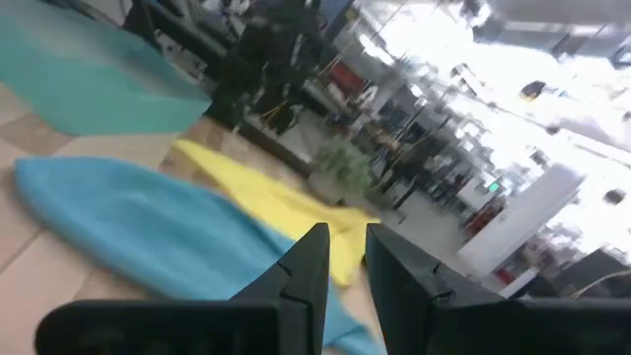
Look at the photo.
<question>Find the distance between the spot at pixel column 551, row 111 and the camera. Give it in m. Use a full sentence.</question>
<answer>The estimated depth of the spot at pixel column 551, row 111 from the camera is 4.04m.</answer>
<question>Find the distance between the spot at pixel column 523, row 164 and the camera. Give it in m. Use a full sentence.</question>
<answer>The estimated depth of the spot at pixel column 523, row 164 from the camera is 4.38m.</answer>
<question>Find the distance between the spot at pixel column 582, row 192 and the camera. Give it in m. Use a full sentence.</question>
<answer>The estimated depth of the spot at pixel column 582, row 192 from the camera is 3.86m.</answer>
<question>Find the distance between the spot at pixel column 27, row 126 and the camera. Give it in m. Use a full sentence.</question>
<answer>The estimated depth of the spot at pixel column 27, row 126 from the camera is 0.32m.</answer>
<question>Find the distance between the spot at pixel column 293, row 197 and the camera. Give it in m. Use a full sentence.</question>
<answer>The estimated depth of the spot at pixel column 293, row 197 from the camera is 0.61m.</answer>
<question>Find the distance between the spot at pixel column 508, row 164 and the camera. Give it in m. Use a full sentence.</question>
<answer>The estimated depth of the spot at pixel column 508, row 164 from the camera is 4.43m.</answer>
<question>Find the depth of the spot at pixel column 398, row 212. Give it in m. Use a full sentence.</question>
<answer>From the viewpoint of this photo, the spot at pixel column 398, row 212 is 4.76m away.</answer>
